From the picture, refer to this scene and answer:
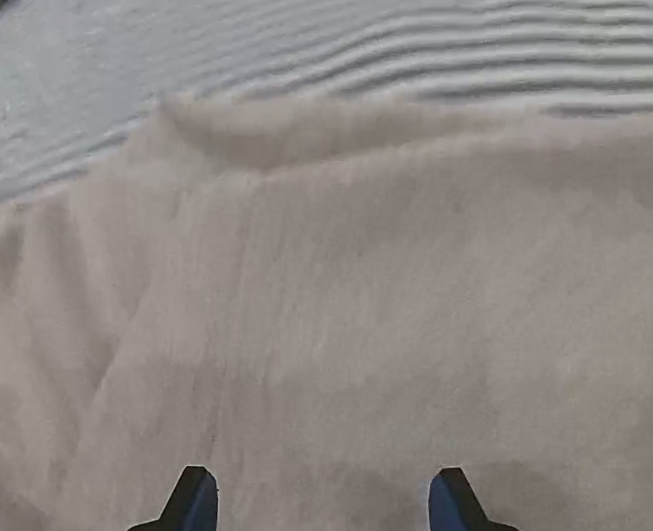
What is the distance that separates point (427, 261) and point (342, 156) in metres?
0.066

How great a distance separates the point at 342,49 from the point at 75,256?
0.179m

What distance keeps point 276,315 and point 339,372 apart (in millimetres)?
33

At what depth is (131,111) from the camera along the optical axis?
0.310 m

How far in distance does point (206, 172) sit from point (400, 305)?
124 mm

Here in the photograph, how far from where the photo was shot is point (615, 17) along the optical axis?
0.754 feet

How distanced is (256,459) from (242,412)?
0.017m

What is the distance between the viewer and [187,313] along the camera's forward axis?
19.5 centimetres

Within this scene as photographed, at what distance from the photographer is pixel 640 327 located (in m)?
0.142

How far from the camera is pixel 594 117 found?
19.7 centimetres

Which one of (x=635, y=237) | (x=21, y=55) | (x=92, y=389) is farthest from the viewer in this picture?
(x=21, y=55)

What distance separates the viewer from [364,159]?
202mm

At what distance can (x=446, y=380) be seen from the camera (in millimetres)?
154

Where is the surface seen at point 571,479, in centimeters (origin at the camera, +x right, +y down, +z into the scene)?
(7.2, 6.0, 12.8)

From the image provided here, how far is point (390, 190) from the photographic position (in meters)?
0.191

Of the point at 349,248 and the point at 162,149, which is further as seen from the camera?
the point at 162,149

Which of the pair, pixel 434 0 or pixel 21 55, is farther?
pixel 21 55

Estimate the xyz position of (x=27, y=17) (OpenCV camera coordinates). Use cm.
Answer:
(-42.1, -37.7, 59.1)

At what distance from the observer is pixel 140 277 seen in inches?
8.69

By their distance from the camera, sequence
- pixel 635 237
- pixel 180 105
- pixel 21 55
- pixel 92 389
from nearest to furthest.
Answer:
pixel 635 237 < pixel 92 389 < pixel 180 105 < pixel 21 55

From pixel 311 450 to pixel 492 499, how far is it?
59 mm

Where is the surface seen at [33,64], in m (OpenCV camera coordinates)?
(-0.301, -0.224, 0.449)

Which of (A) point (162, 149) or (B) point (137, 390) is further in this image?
(A) point (162, 149)
